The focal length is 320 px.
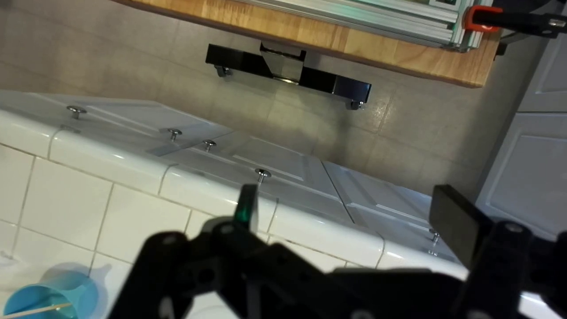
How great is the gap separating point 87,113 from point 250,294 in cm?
58.9

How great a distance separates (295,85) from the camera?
47.69 inches

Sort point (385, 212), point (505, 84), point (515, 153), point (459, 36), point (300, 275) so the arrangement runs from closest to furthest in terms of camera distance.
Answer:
point (300, 275) < point (459, 36) < point (385, 212) < point (515, 153) < point (505, 84)

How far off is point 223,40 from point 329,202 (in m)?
0.911

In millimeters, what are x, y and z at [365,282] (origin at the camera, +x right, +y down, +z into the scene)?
(23, 34, 91)

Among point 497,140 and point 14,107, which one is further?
point 497,140

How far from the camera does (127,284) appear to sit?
8.9 centimetres

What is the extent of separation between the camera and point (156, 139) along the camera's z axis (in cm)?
56.3

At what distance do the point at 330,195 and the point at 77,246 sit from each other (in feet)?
1.334

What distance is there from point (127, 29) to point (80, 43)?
196 mm

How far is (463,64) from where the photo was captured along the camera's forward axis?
1.490 ft

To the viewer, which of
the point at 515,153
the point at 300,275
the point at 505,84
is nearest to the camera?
the point at 300,275

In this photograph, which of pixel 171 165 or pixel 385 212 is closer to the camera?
pixel 171 165

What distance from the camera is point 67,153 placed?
1.409 ft

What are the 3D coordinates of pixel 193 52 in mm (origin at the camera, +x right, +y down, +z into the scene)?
(-348, -414, 1241)

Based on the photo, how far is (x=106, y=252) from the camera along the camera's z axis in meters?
0.454

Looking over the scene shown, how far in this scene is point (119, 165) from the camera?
43.3 centimetres

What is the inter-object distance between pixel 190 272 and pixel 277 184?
0.439 m

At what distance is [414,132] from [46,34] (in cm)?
146.9

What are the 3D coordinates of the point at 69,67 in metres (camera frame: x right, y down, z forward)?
(-0.839, -0.365, 1.271)

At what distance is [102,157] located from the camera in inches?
16.96

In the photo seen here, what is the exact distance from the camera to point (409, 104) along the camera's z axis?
1.223 m

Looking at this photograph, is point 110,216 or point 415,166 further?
point 415,166
